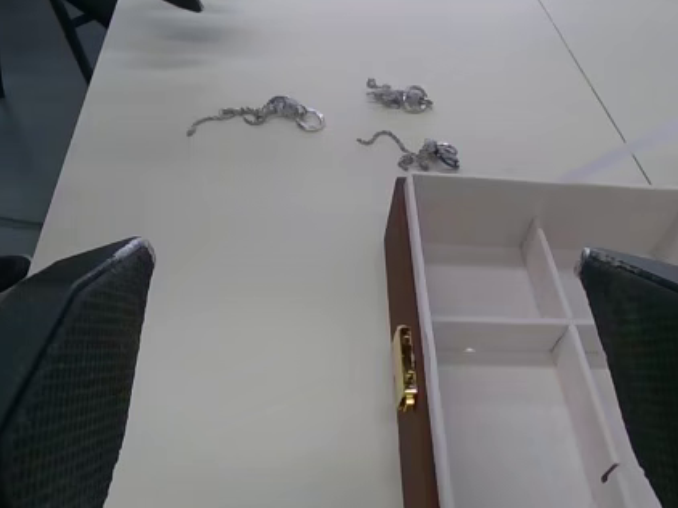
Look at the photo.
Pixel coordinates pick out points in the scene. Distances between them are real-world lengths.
<question>Pixel [624, 241] from pixel [42, 386], distance?</question>
<answer>around 36.7 cm</answer>
<question>Compute the depth of pixel [103, 356] in camera coordinates.</question>
<answer>around 8.1 cm</answer>
<question>From where this photo was taken, how far away is pixel [572, 188]?</question>
<answer>around 34.0 cm</answer>
<question>Find the depth of pixel [343, 454].</question>
<answer>around 28.7 cm</answer>
